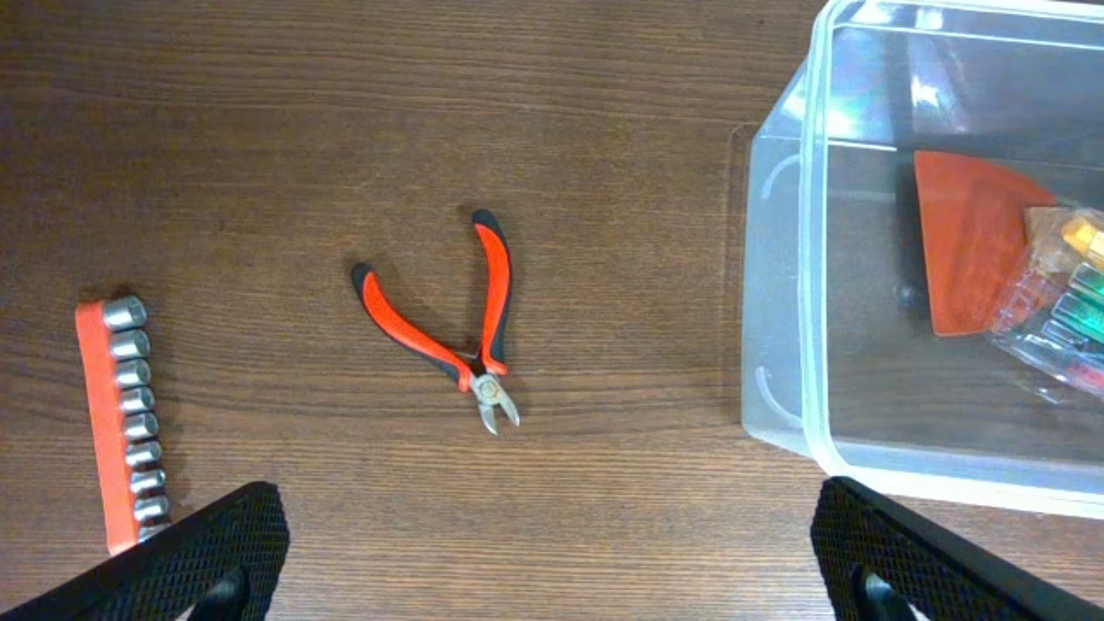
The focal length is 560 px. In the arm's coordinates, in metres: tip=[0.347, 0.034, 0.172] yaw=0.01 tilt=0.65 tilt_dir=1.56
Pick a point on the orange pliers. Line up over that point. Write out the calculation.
Orange pliers: at (473, 376)
Where the gripper would land: (546, 452)
Error right in the image: about -0.036 m
Error up in the image: about 0.036 m
Image right, in the arm's axes = (cos(yaw), sin(yaw)) = (cos(0.01), sin(0.01)) = (1.000, 0.010)
Image up, in the arm's axes = (-sin(yaw), cos(yaw)) = (-0.010, 1.000)
Move = error right * image right + error up * image up = -0.036 * (1.000, 0.010) + 0.036 * (-0.010, 1.000) = (-0.036, 0.036) m
Goal = tip + move = (0.347, 0.034) + (-0.036, 0.036) = (0.311, 0.070) m
Distance to move = sqrt((-0.036)^2 + 0.036^2) = 0.051 m
Lined up before moving (within 0.02 m)? 0.051 >= 0.02, so no
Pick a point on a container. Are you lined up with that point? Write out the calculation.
Container: at (922, 414)
Where the gripper would land: (546, 452)
Error right in the image: about 0.191 m
Error up in the image: about 0.018 m
Image right, in the arm's axes = (cos(yaw), sin(yaw)) = (cos(0.01), sin(0.01)) = (1.000, 0.010)
Image up, in the arm's axes = (-sin(yaw), cos(yaw)) = (-0.010, 1.000)
Move = error right * image right + error up * image up = 0.191 * (1.000, 0.010) + 0.018 * (-0.010, 1.000) = (0.191, 0.020) m
Goal = tip + move = (0.347, 0.034) + (0.191, 0.020) = (0.538, 0.054) m
Distance to move = sqrt(0.191^2 + 0.020^2) = 0.192 m
Lined up (within 0.02 m)? 0.192 >= 0.02, so no
